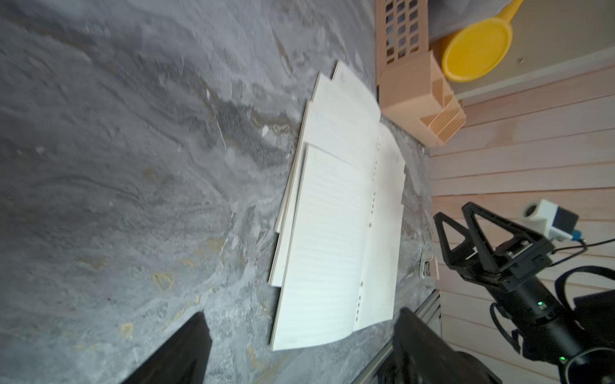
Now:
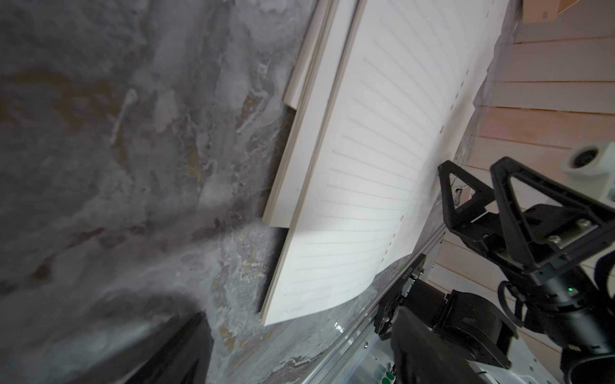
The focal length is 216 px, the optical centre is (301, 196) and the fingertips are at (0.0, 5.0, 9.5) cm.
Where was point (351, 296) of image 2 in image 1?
[335, 338]
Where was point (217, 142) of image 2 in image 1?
[249, 250]
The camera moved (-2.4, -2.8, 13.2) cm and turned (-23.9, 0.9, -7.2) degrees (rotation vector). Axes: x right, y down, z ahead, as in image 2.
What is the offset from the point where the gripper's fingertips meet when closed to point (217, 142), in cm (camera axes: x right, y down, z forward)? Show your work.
Same point in image 1: (249, 250)
Lens distortion: small
Without the rotation = (249, 250) rotated by (23.9, -0.9, 7.2) degrees = (245, 152)
Shift in x = 245 - 217 = 28 px
Pixels from centre = 245 - 301 = -56 px
Depth = (focal length * move right - pixels from centre * move ahead) / shift = (216 * (-2.4) - (-56) * 13.2) / 28 = (-518.4 - (-739.2)) / 28 = 220.8 / 28 = 7.9 cm
Right of the camera: about -3.1 cm
Down from the camera: about -1.8 cm
Offset = (right, down, depth) - fingertips = (-3.1, -1.8, 7.9) - (0.0, 5.0, 9.5) = (-3.1, -6.8, -1.6) cm
Would closing now pinch that exact spot? no
